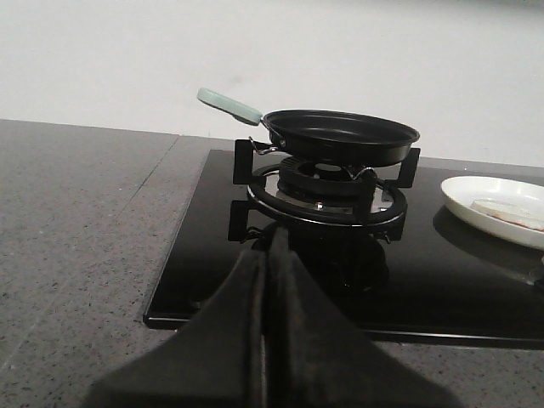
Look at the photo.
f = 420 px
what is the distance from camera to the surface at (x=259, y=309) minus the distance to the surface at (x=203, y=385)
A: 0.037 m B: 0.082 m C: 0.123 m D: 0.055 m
A
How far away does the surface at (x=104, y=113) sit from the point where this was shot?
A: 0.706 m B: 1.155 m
A
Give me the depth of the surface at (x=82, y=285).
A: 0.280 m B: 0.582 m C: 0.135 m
A
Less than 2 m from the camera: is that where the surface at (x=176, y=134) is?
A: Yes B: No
A
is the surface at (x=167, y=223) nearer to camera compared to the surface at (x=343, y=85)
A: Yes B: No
A
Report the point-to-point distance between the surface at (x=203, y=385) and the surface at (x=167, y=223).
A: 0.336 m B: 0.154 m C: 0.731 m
A
